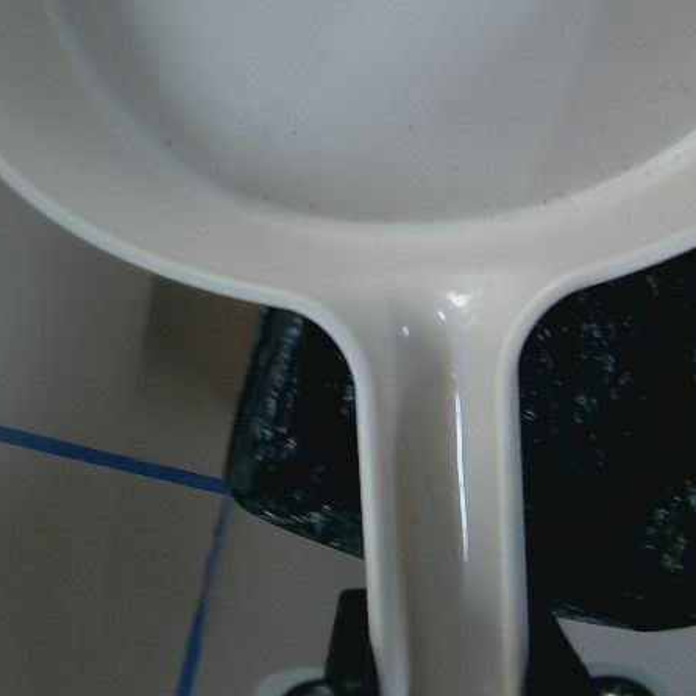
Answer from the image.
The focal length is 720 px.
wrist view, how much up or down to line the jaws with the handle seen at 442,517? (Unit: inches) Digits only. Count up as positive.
1.3
